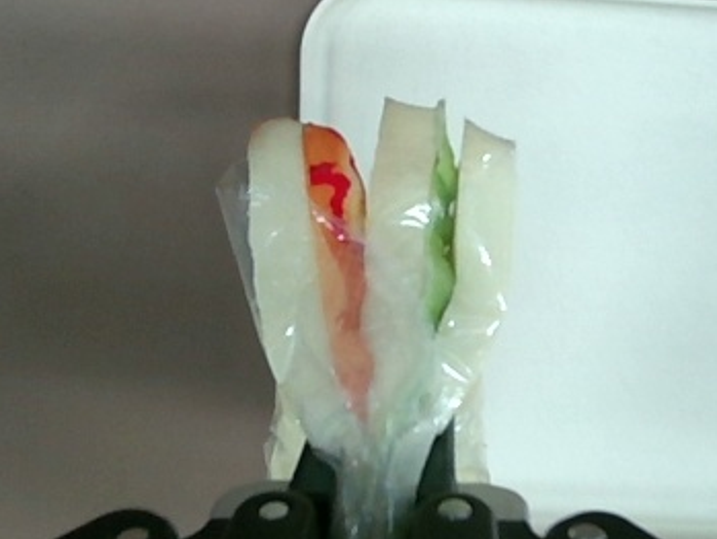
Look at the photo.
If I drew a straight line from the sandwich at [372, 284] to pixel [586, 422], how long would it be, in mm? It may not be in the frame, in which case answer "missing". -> 268 mm
